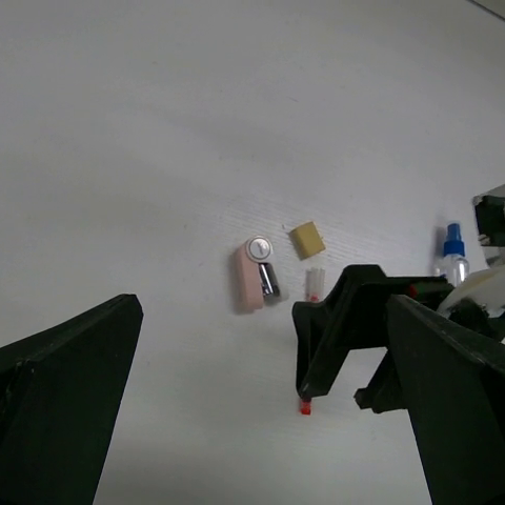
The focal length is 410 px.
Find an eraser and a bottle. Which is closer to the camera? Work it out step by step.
Eraser: pixel (304, 236), depth ≈ 41.1 cm
Bottle: pixel (451, 265), depth ≈ 45.2 cm
Depths: 41.1 < 45.2
Closer: eraser
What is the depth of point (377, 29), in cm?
51.4
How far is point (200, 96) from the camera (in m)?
0.416
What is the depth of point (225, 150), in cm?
41.3
